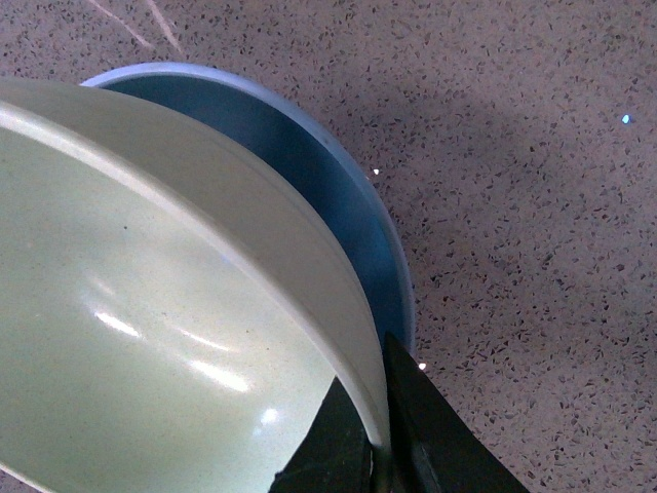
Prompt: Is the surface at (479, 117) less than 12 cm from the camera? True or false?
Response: False

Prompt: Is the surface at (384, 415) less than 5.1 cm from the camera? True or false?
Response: False

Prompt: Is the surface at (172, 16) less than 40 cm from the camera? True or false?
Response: True

